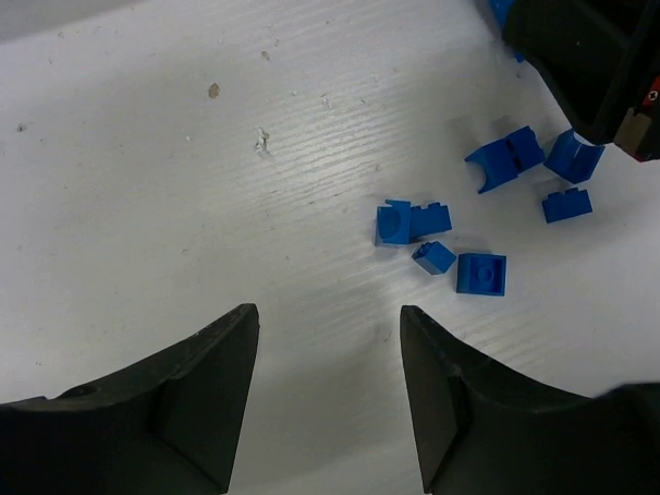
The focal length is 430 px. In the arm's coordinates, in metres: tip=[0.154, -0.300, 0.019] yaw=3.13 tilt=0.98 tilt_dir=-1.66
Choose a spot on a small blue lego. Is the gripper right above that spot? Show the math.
Small blue lego: at (516, 153)
Going straight down, the gripper lands at: (331, 313)
Gap right in the picture ≈ 0.072 m
Gap up in the picture ≈ 0.062 m
Picture right, in the arm's axes = (cos(yaw), sin(yaw)) = (cos(3.13), sin(3.13)) = (-1.000, 0.012)
Picture up, in the arm's axes = (-sin(yaw), cos(yaw)) = (-0.012, -1.000)
Move = gap right × picture right + gap up × picture up = 0.072 × (-1.000, 0.012) + 0.062 × (-0.012, -1.000) = (-0.073, -0.061) m
New position = tip + move = (0.154, -0.300) + (-0.073, -0.061) = (0.081, -0.361) m
Distance to move = √((-0.073)² + (-0.061)²) = 0.095 m
Lined up (within 0.02 m)? 0.095 ≥ 0.02, so no
